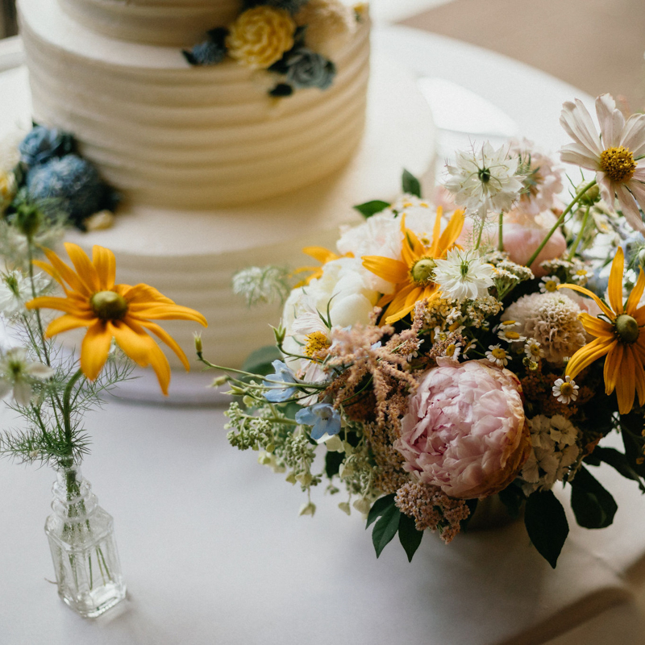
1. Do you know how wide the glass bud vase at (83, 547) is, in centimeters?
4.1 centimeters
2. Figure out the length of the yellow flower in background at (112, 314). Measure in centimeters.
10.2 centimeters
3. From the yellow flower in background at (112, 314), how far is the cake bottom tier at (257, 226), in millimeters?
303 millimeters
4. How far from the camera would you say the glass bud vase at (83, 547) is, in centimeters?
76.0 centimeters
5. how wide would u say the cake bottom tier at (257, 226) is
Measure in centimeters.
29.9 centimeters
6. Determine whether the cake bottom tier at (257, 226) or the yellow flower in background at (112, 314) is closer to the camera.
the yellow flower in background
